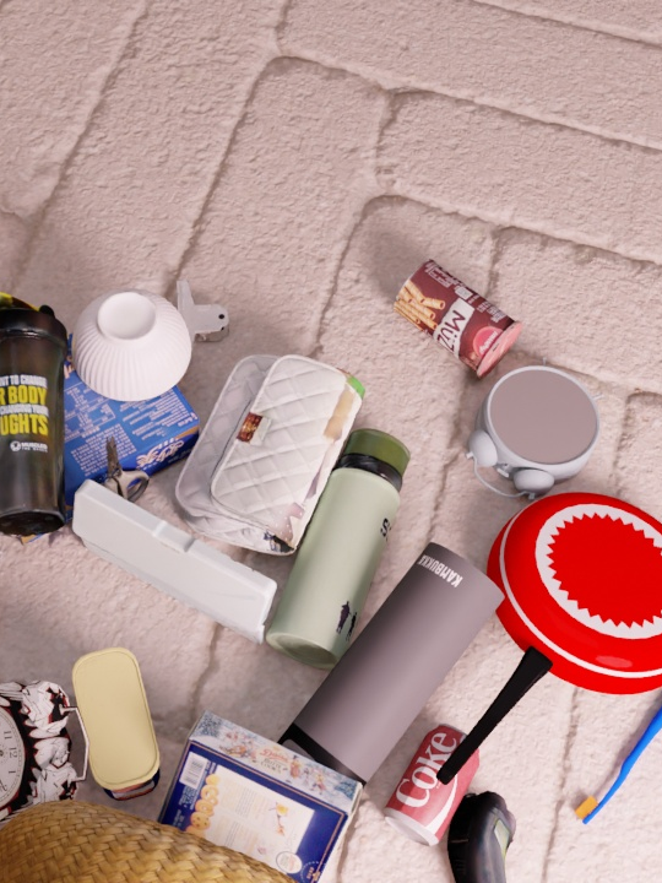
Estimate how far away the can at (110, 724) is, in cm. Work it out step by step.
Opposite edges: (100, 649), (133, 798)
Physical size ≈ 13.2 cm
Size in the image = √((133 − 100)² + (798 − 649)²) = 153 px
Focal length ≈ 1120 px
Distance = focal length × physical size / size in the image = 1120 × 13.2 / 153 = 96.6 cm
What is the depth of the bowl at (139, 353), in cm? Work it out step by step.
Opposite edges: (71, 345), (192, 345)
Physical size ≈ 11.7 cm
Size in the image = 192 − 71 = 121 px
Distance = focal length × physical size / size in the image = 1120 × 11.7 / 121 = 108.3 cm
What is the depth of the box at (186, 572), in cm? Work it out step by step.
Opposite edges: (73, 506), (269, 614)
Physical size ≈ 20.3 cm
Size in the image = √((269 − 73)² + (614 − 506)²) = 224 px
Distance = focal length × physical size / size in the image = 1120 × 20.3 / 224 = 101.5 cm
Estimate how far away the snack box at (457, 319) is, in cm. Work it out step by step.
Opposite edges: (409, 277), (504, 354)
Physical size ≈ 13.0 cm
Size in the image = √((504 − 409)² + (354 − 277)²) = 122 px
Distance = focal length × physical size / size in the image = 1120 × 13.0 / 122 = 119.3 cm
